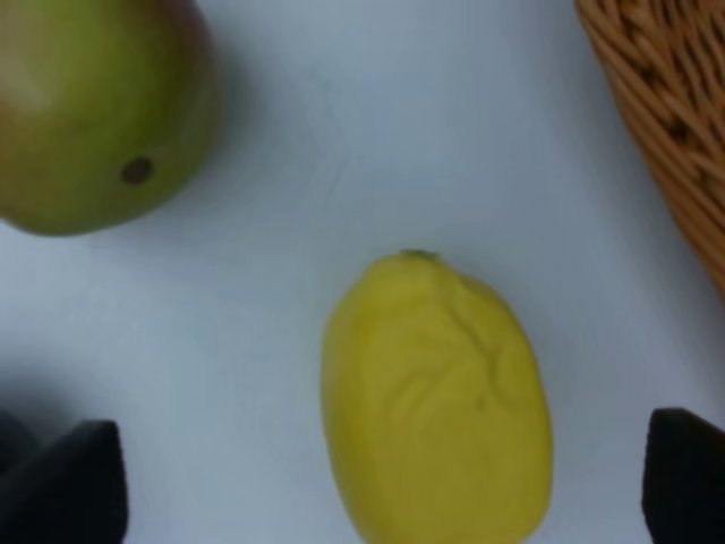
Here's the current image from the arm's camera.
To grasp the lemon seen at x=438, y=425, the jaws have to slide right.
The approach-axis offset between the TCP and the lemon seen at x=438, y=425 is 4.9 cm.
